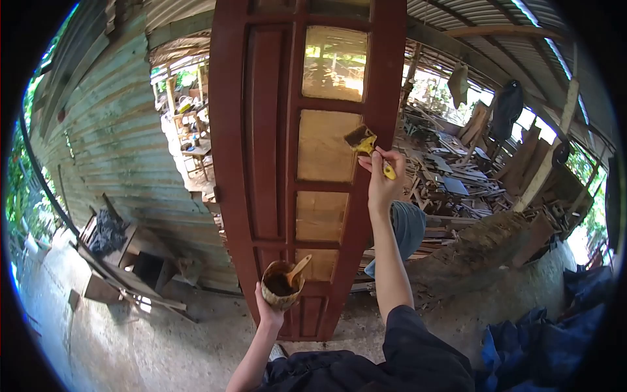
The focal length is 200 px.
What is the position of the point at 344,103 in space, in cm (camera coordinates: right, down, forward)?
(8.2, -27.0, 49.5)

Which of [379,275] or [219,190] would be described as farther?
[219,190]

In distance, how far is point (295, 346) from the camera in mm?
1261

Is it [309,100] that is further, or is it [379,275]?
[309,100]

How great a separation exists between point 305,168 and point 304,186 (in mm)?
55

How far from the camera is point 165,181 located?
0.802m

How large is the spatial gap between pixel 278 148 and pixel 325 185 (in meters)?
0.187

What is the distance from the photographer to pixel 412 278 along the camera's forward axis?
130.4cm

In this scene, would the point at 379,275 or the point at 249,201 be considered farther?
the point at 249,201

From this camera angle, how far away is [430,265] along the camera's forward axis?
123.1cm

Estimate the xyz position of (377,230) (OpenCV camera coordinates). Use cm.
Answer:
(13.8, 6.0, 42.2)

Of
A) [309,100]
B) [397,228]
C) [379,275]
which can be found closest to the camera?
[379,275]

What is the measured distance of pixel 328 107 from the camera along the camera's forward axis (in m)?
0.494

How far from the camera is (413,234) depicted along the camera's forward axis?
3.293 ft

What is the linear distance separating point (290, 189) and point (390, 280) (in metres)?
0.386

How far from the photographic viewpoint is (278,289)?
591mm

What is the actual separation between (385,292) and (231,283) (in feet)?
5.096

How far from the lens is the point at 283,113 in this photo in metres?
0.502

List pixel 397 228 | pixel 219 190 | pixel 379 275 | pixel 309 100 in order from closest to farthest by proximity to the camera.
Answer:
pixel 379 275
pixel 309 100
pixel 219 190
pixel 397 228

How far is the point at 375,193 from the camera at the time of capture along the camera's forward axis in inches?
15.80

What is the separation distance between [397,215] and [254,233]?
709 mm

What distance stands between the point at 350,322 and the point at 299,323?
0.576 metres

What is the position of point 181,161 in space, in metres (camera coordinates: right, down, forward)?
(-2.590, -0.797, 3.254)
